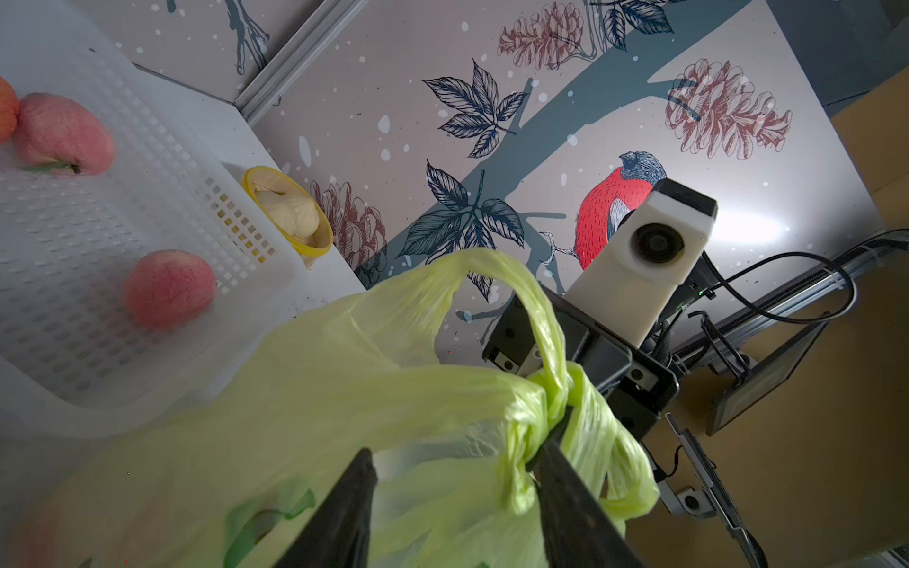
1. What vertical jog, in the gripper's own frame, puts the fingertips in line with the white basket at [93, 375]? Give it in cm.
9.0 centimeters down
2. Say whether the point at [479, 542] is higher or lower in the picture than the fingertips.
lower
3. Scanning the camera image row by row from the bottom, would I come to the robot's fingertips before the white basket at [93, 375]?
yes
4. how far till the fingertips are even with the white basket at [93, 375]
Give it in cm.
approx. 12.9 centimeters
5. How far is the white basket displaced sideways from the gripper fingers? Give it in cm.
28.3 centimeters left
